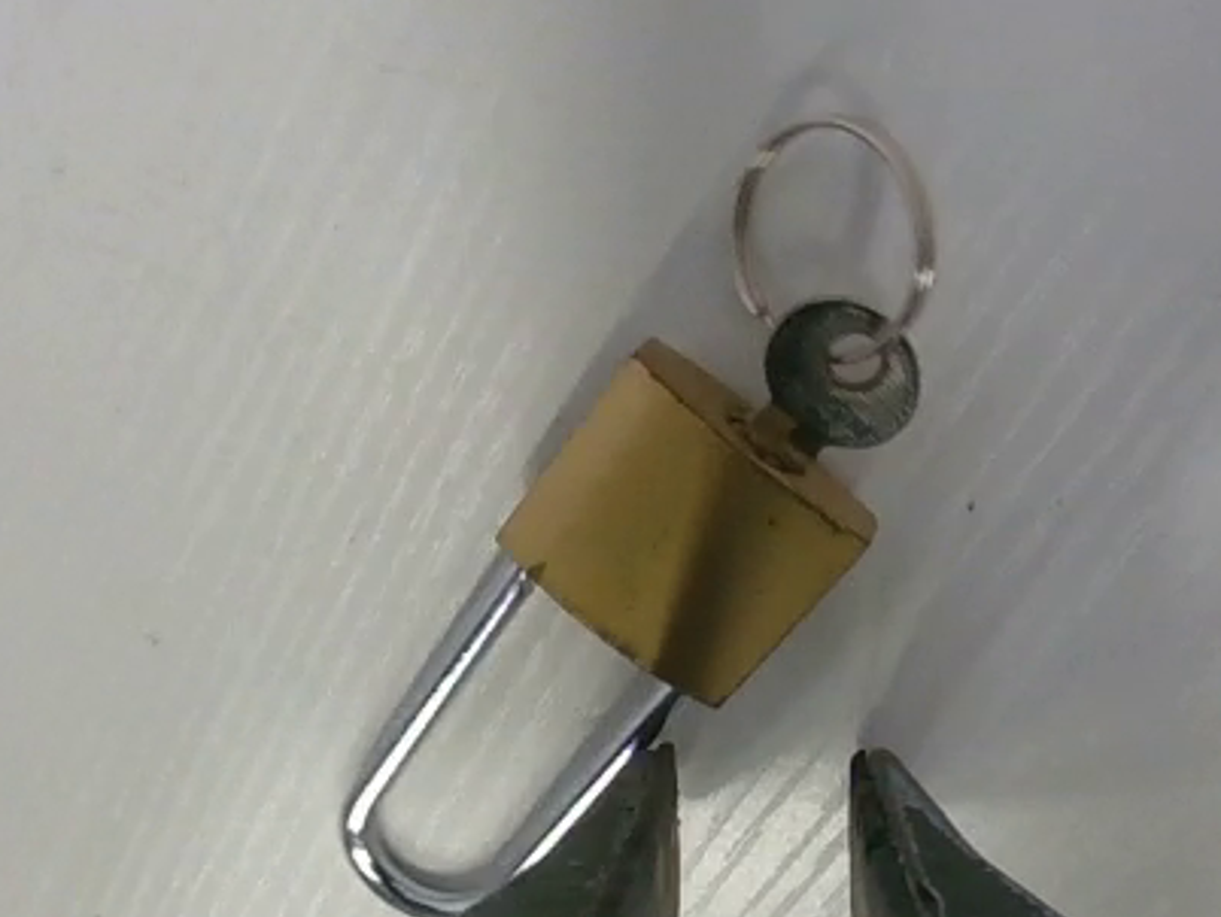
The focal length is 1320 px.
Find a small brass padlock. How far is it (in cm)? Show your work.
Pixel: (687, 529)
Edge pixels: (554, 461), (795, 626)
Apparent size = sqrt((795 - 554)^2 + (626 - 461)^2) = 292 px
Physical size: about 2.9 cm
Distance from the camera = focal length * physical size / apparent size = 1320 * 2.9 / 292 = 13.1 cm
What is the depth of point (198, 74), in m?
0.13
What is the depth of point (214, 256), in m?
0.14
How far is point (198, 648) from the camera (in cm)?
15.7
